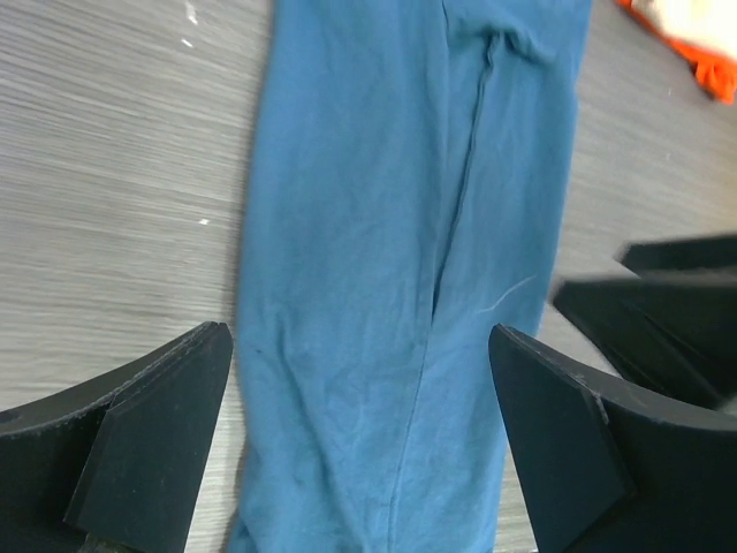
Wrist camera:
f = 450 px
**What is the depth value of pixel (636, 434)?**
Roughly 7.1 centimeters

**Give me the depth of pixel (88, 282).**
Roughly 23.5 centimeters

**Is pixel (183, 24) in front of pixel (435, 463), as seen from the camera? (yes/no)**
Yes

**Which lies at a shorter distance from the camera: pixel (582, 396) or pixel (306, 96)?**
Pixel (582, 396)

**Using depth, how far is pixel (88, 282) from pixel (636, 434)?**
Roughly 25.2 centimeters

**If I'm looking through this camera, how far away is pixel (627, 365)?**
Roughly 18.3 centimeters

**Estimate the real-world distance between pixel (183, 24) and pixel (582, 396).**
Roughly 27.9 centimeters

